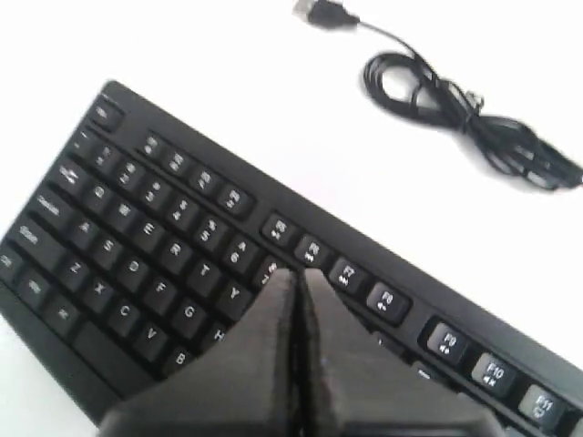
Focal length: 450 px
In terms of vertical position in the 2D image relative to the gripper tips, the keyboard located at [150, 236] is further up.
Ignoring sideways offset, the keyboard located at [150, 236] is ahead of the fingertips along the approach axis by 0.107 metres.
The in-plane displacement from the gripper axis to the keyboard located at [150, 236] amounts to 0.071 metres left and 0.023 metres down.
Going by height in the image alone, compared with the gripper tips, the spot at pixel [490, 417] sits lower.
